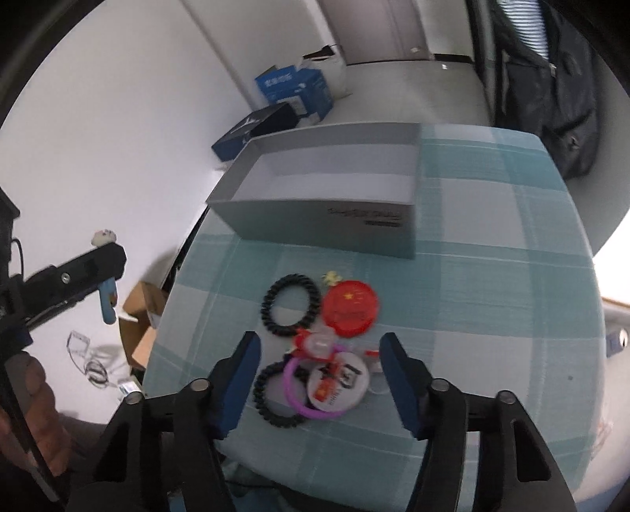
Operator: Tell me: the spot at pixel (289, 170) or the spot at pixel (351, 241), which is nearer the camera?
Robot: Should be the spot at pixel (351, 241).
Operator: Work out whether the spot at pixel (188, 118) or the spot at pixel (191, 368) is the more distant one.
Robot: I'd go with the spot at pixel (188, 118).
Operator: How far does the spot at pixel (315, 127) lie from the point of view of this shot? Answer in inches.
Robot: About 7.8 inches from the camera.
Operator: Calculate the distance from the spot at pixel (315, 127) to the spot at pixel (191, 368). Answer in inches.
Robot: Approximately 10.1 inches.
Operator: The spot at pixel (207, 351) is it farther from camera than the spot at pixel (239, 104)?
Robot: no
